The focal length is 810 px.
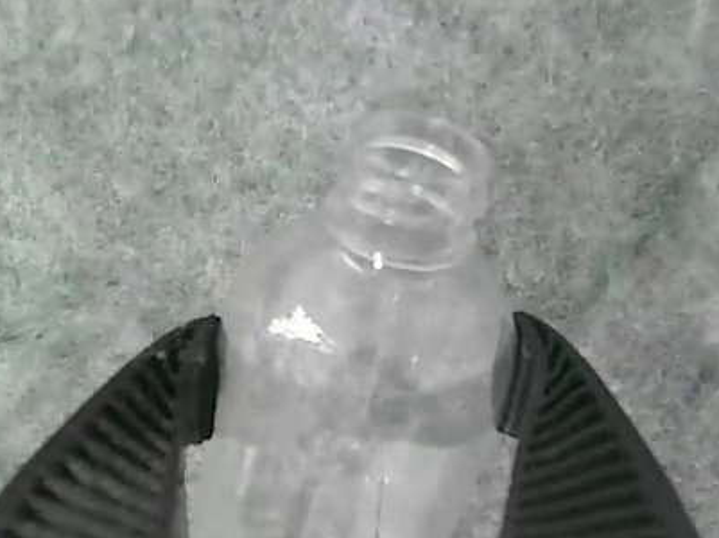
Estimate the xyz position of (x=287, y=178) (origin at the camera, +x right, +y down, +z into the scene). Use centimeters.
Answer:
(-1.4, -1.8, 15.9)

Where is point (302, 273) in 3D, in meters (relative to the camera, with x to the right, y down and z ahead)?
(-0.011, 0.001, 0.149)

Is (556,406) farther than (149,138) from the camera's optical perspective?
No

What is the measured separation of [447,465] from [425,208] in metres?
0.048

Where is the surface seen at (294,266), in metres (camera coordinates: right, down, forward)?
(-0.012, 0.000, 0.151)

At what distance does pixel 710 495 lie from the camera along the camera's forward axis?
0.174m

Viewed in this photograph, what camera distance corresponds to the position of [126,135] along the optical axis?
15.6 centimetres

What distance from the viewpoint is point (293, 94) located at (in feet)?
0.509

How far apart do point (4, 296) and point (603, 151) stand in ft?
0.401

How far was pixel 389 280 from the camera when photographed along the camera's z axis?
148 millimetres

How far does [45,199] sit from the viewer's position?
0.520 ft

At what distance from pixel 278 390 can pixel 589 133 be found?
7.7 centimetres

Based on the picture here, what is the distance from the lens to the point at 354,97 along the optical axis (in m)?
0.156

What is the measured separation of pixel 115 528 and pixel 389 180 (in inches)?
3.36

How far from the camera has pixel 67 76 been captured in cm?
15.3

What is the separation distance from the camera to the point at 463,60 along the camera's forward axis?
15.4cm

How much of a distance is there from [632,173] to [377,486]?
7.8 cm

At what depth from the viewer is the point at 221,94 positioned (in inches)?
6.10

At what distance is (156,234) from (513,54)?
0.257 ft

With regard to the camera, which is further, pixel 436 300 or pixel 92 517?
pixel 436 300

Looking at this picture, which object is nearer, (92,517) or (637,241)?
(92,517)
